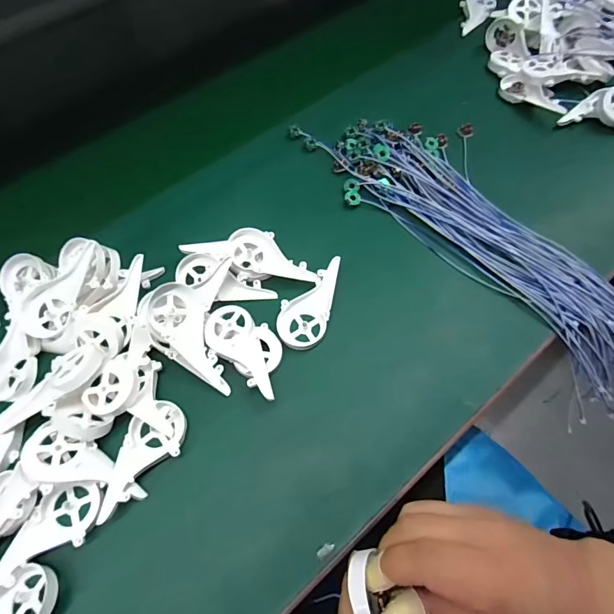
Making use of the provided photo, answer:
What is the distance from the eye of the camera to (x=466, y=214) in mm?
438

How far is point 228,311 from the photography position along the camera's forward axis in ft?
1.242

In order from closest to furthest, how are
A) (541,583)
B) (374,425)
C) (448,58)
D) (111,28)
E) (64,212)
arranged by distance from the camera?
(541,583) → (374,425) → (64,212) → (448,58) → (111,28)

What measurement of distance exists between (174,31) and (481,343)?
1.325 m

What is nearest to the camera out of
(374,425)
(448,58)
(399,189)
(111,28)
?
(374,425)

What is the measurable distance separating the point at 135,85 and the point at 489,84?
1.164 m

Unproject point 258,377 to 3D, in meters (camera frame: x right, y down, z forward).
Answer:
(-0.040, 0.059, 0.350)

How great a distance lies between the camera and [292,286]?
403 millimetres

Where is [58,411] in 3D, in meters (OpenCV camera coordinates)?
(-0.197, 0.083, 0.336)

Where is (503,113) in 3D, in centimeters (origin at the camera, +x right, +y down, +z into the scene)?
(25.6, -25.2, 53.9)

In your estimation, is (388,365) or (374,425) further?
(388,365)

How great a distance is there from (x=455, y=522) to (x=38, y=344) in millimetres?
366

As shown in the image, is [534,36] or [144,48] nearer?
[534,36]

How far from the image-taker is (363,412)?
366mm

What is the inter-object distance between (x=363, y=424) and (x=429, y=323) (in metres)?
0.123

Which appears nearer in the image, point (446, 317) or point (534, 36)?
point (446, 317)

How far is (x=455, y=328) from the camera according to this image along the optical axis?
0.405m

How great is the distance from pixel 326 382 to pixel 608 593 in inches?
9.07

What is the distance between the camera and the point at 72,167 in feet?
1.652

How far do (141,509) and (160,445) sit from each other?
0.158 ft

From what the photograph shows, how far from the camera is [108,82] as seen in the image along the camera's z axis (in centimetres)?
127.9

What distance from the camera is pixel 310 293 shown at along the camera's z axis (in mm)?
398

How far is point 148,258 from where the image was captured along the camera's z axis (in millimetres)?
439
